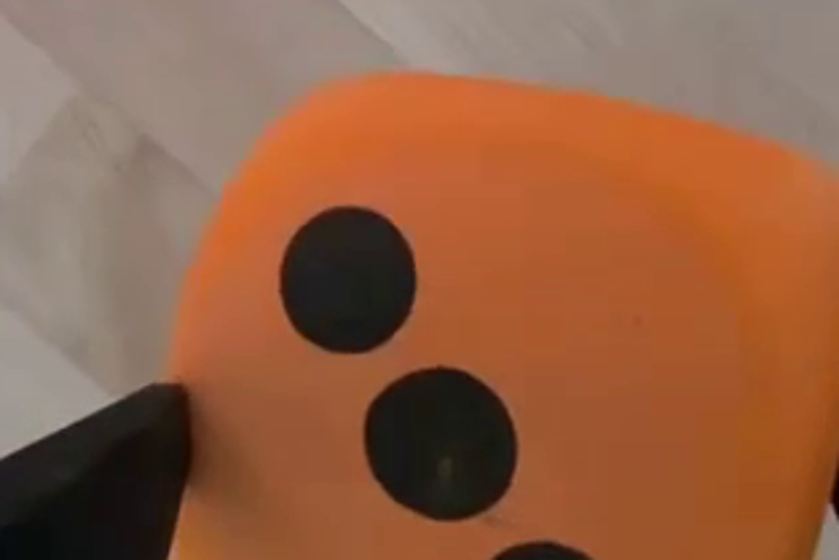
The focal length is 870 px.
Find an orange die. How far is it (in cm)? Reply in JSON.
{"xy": [518, 330], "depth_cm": 9.5}
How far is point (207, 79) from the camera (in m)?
0.176
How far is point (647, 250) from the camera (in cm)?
9.1
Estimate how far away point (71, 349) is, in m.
0.183
